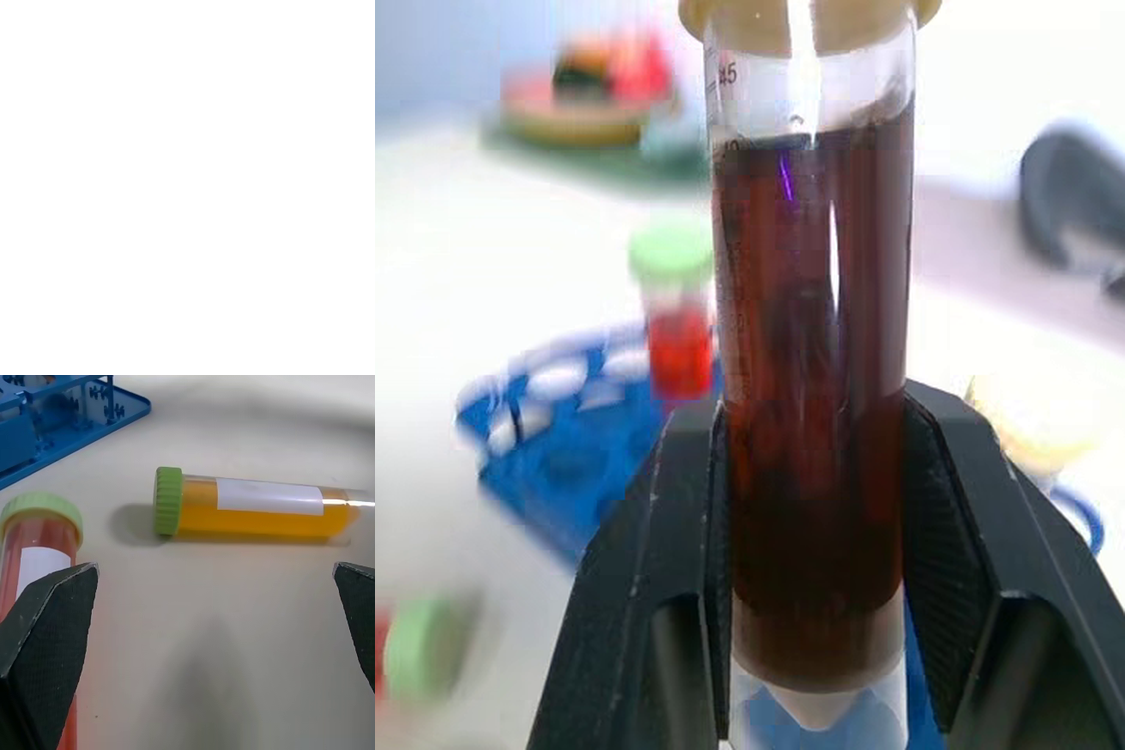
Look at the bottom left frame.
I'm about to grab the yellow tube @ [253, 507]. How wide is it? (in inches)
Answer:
1.1
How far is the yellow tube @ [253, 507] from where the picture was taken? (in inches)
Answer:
6.6
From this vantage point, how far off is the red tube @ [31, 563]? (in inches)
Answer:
4.8
